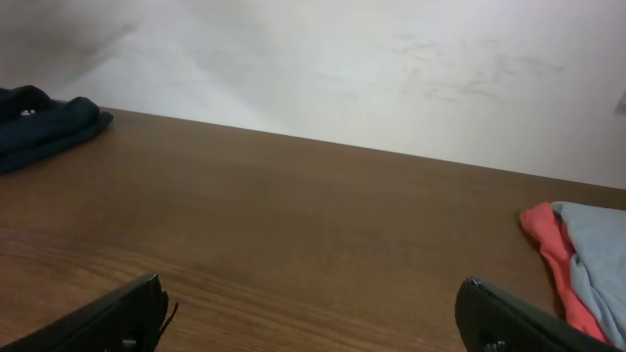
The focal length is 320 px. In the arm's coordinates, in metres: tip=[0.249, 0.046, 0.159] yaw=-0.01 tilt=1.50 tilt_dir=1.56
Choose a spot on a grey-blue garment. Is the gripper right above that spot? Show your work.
Grey-blue garment: pixel (597, 224)
Spot straight below the gripper: below the image
Offset right in the image ≈ 0.353 m
Offset up in the image ≈ 0.242 m
Image right, in the arm's axes = (cos(yaw), sin(yaw)) = (cos(-0.01), sin(-0.01)) = (1.000, -0.010)
Image up, in the arm's axes = (-sin(yaw), cos(yaw)) = (0.010, 1.000)
Move = offset right * image right + offset up * image up = 0.353 * (1.000, -0.010) + 0.242 * (0.010, 1.000) = (0.355, 0.238) m
Goal = tip + move = (0.249, 0.046) + (0.355, 0.238) = (0.604, 0.284) m
Length of the move = sqrt(0.355^2 + 0.238^2) = 0.427 m
Lined up (within 0.02 m)? 0.427 >= 0.02, so no
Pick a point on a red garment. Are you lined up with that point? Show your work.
Red garment: pixel (540, 223)
Spot straight below the gripper: below the image
Offset right in the image ≈ 0.296 m
Offset up in the image ≈ 0.254 m
Image right, in the arm's axes = (cos(yaw), sin(yaw)) = (cos(-0.01), sin(-0.01)) = (1.000, -0.010)
Image up, in the arm's axes = (-sin(yaw), cos(yaw)) = (0.010, 1.000)
Move = offset right * image right + offset up * image up = 0.296 * (1.000, -0.010) + 0.254 * (0.010, 1.000) = (0.299, 0.251) m
Goal = tip + move = (0.249, 0.046) + (0.299, 0.251) = (0.548, 0.297) m
Length of the move = sqrt(0.299^2 + 0.251^2) = 0.390 m
Lined up (within 0.02 m)? 0.390 >= 0.02, so no
